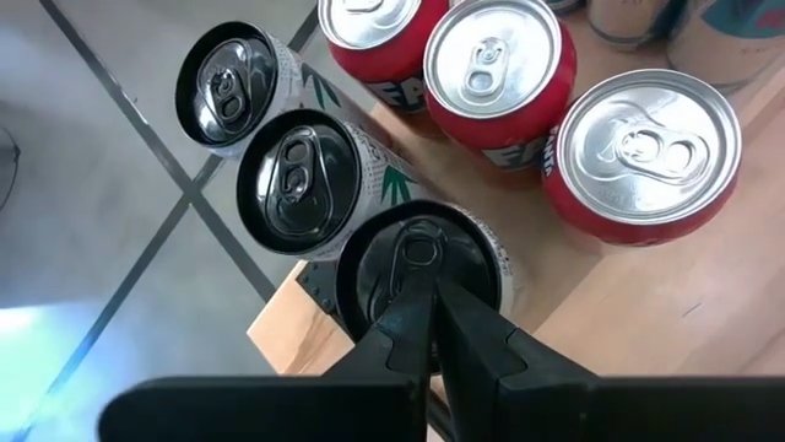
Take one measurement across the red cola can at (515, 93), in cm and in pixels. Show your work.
Real size ≈ 5.6 cm
Edges: (427, 93), (569, 93)
Size in pixels = 569 - 427 = 142 px
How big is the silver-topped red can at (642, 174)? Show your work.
Real size ≈ 6.0 cm
Edges: (642, 70), (642, 244)
Size in pixels = 244 - 70 = 174 px
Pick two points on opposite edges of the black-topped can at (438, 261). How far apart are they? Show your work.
Real size ≈ 5.5 cm
Edges: (336, 279), (504, 251)
Size in pixels = sqrt((504 - 336)^2 + (279 - 251)^2) = 170 px
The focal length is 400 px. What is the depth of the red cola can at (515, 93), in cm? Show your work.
Depth = focal length * real size / size in pixels = 400 * 5.6 / 142 = 15.8 cm
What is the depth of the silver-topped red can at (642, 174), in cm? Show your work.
Depth = focal length * real size / size in pixels = 400 * 6.0 / 174 = 13.8 cm
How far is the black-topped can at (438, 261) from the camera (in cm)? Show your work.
Depth = focal length * real size / size in pixels = 400 * 5.5 / 170 = 12.9 cm
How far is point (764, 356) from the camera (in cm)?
31.9
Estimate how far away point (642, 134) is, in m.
0.134
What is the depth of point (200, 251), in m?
1.677
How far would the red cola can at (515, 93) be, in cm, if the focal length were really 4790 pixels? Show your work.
Depth = focal length * real size / size in pixels = 4790 * 5.6 / 142 = 188.9 cm
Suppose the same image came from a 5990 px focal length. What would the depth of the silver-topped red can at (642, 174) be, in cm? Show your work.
Depth = focal length * real size / size in pixels = 5990 * 6.0 / 174 = 206.6 cm
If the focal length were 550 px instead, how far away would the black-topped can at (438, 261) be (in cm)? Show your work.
Depth = focal length * real size / size in pixels = 550 * 5.5 / 170 = 17.8 cm
